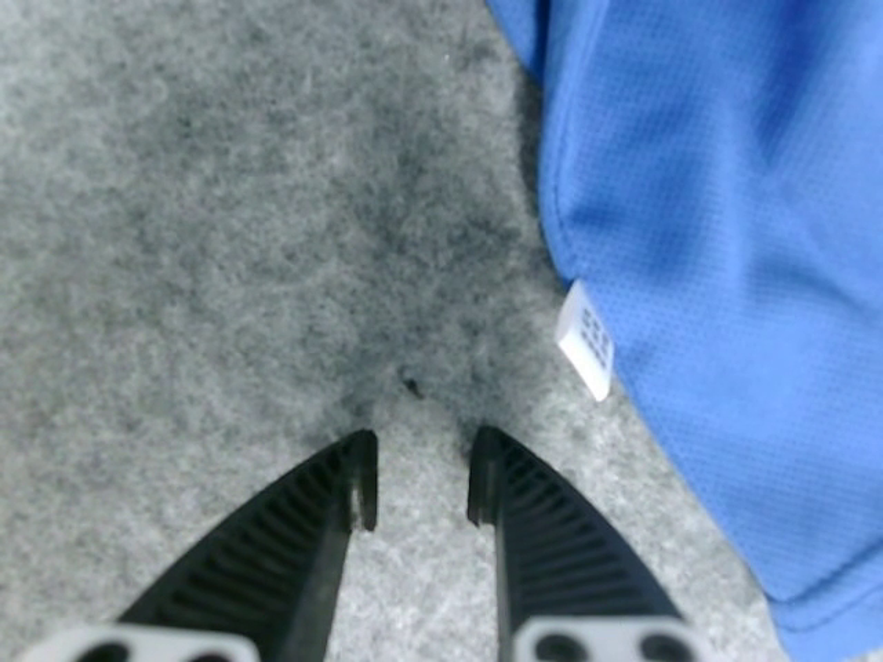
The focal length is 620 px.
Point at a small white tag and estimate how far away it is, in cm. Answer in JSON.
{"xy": [588, 339], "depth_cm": 11.2}
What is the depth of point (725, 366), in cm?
11.7
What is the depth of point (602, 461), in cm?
12.4
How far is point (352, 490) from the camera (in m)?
0.106
